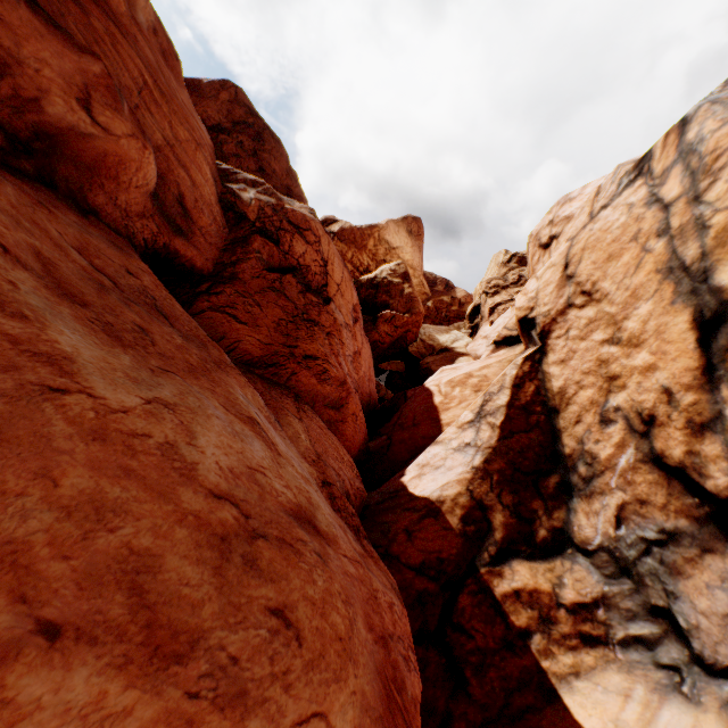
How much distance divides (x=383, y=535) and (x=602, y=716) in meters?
6.15

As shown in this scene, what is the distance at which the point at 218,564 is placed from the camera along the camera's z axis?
4.54m

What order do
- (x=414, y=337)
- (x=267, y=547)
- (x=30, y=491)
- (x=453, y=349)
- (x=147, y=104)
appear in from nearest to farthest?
(x=30, y=491), (x=267, y=547), (x=147, y=104), (x=453, y=349), (x=414, y=337)

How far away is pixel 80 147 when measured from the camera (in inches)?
397

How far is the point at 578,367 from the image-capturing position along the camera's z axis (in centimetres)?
1238

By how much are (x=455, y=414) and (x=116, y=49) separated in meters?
20.0

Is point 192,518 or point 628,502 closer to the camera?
point 192,518

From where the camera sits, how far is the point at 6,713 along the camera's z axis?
112 inches

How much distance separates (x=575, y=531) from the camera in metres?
11.3

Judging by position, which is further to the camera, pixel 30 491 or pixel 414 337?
pixel 414 337

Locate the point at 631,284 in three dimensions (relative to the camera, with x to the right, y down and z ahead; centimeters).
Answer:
(810, -239, 1100)

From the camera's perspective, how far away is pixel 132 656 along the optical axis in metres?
3.54

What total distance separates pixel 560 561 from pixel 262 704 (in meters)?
10.2

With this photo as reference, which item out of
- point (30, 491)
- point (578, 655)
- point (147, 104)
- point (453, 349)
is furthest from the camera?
point (453, 349)

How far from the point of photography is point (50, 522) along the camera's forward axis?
11.9 ft

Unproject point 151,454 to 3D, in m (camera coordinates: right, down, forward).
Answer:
(-2.81, 1.20, 4.82)

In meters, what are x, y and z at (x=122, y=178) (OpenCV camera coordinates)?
(-7.52, -5.79, 11.33)

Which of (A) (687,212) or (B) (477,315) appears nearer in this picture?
(A) (687,212)

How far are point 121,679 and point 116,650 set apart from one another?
0.25m

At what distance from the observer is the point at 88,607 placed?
352 centimetres

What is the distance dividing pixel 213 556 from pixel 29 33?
1376 cm

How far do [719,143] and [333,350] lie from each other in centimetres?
1463

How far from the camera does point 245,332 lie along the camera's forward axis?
46.6 ft
